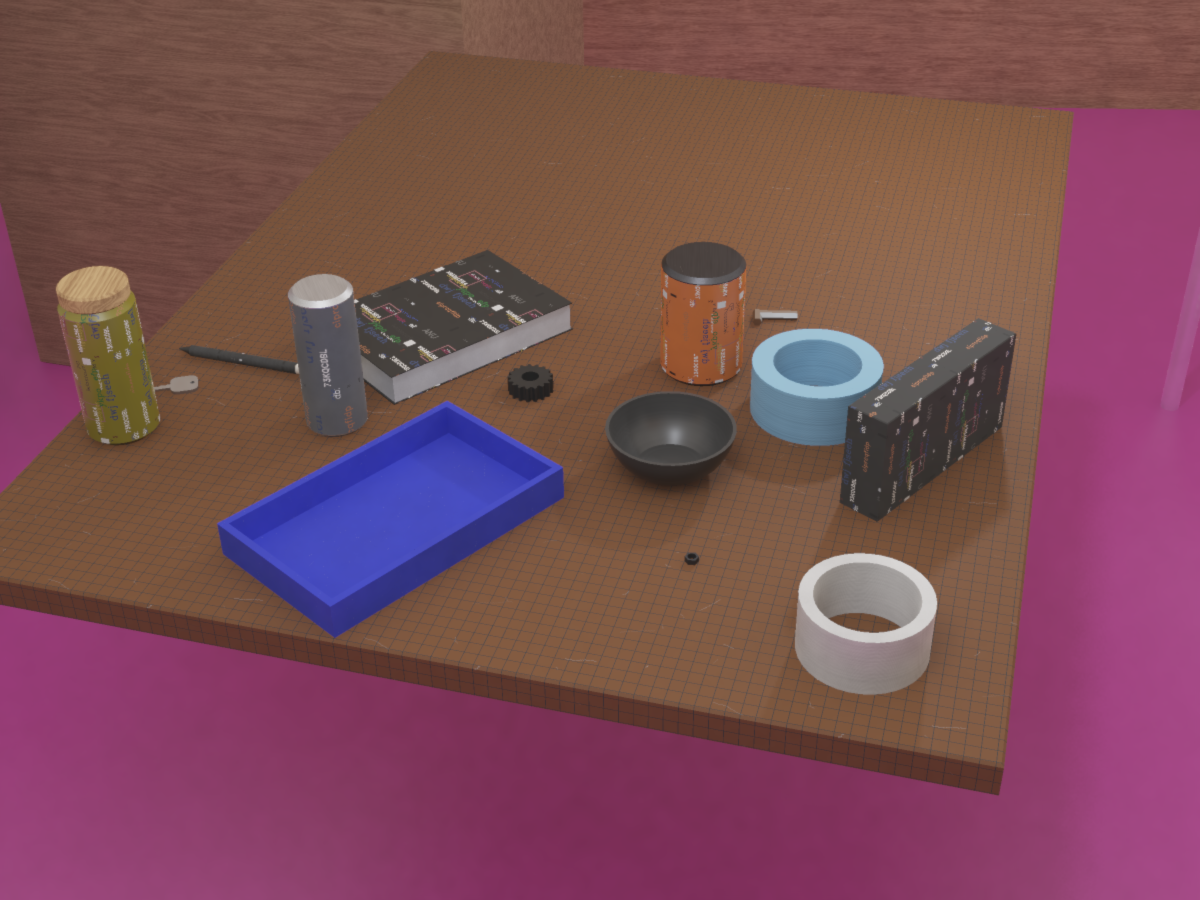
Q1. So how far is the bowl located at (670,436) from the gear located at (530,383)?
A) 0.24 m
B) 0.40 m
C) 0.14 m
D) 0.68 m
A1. C

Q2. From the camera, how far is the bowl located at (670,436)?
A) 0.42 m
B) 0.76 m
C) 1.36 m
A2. C

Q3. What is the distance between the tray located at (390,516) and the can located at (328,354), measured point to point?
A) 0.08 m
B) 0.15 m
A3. B

